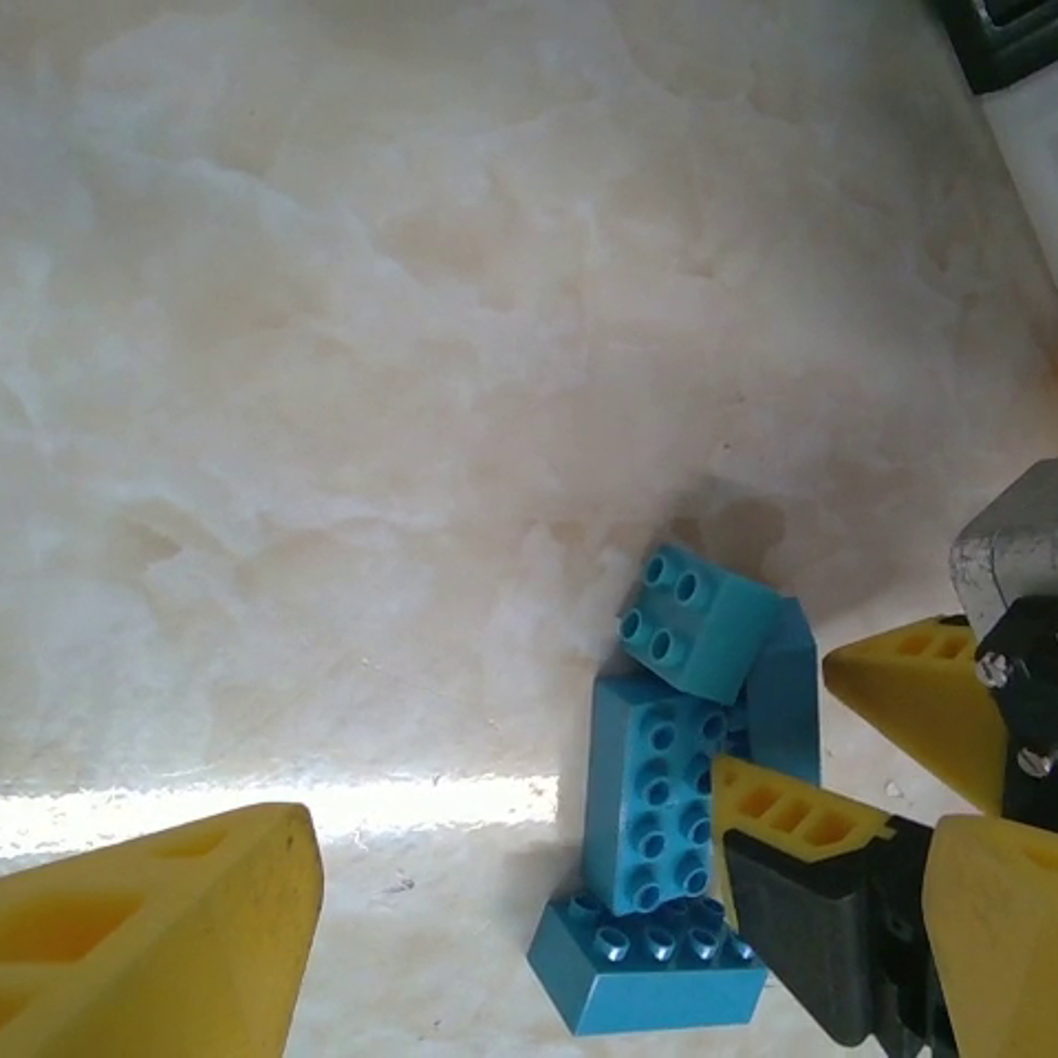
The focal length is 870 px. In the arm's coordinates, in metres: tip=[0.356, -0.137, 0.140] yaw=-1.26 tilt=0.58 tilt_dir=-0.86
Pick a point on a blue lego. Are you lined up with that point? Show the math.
Blue lego: pixel (668, 968)
Going straight down, the gripper lands at: (343, 571)
Error right in the image ≈ 0.072 m
Error up in the image ≈ -0.117 m
Image right, in the arm's axes = (cos(yaw), sin(yaw)) = (cos(-1.26), sin(-1.26)) = (0.306, -0.952)
Image up, in the arm's axes = (-sin(yaw), cos(yaw)) = (0.952, 0.306)
Move = error right * image right + error up * image up = 0.072 * (0.306, -0.952) + (-0.117) * (0.952, 0.306) = (-0.089, -0.104) m
Target = tip + move = (0.356, -0.137) + (-0.089, -0.104) = (0.267, -0.241) m
Distance to move = sqrt((-0.089)^2 + (-0.104)^2) = 0.137 m
Lined up (within 0.02 m)? 0.137 >= 0.02, so no
